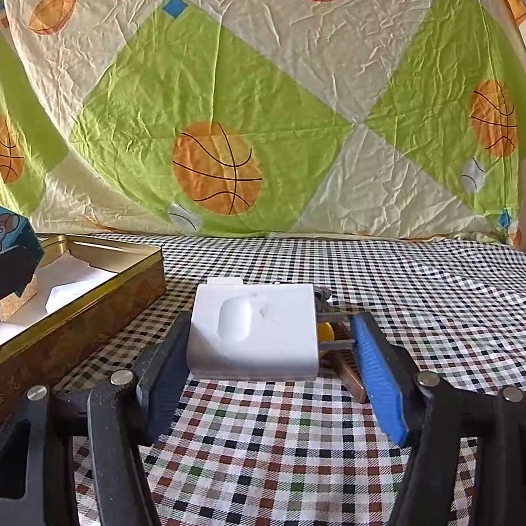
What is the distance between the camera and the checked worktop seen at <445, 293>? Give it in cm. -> Depth: 34.0 cm.
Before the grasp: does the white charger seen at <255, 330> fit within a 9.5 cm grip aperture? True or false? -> true
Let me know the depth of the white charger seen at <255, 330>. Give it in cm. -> I'd estimate 10.5 cm.
